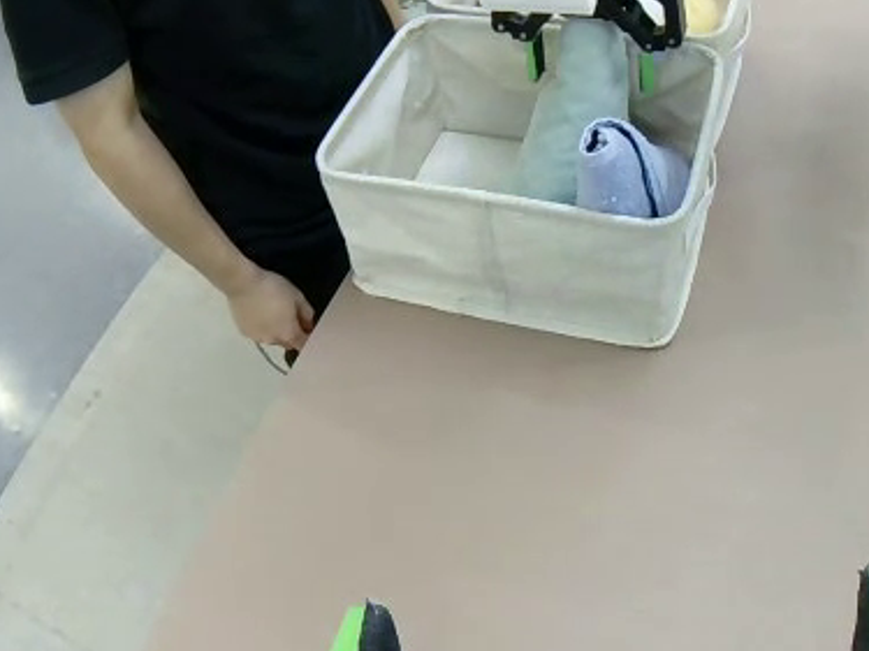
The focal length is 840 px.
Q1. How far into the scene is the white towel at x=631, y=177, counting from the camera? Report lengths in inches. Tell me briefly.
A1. The camera sees the white towel at x=631, y=177 at a depth of 21.7 inches.

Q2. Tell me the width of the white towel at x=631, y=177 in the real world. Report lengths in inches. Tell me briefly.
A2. The estimated width of the white towel at x=631, y=177 is 2.2 inches.

